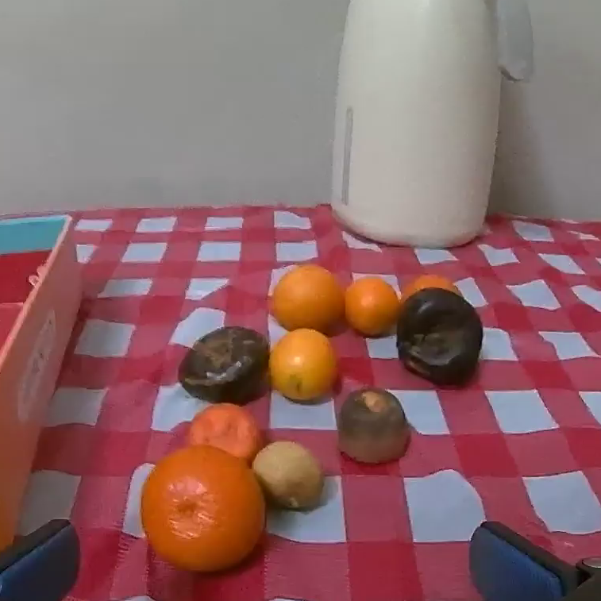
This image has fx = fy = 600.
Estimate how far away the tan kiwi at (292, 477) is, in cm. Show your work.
Actual span ≈ 2.8 cm
Opposite edges: (275, 441), (307, 510)
Apparent span = √((307 − 275)² + (510 − 441)²) = 76 px
Depth = focal length × actual span / apparent span = 600 × 2.8 / 76 = 22.1 cm
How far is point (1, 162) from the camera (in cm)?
51.7
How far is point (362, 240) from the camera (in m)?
0.435
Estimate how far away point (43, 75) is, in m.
0.472
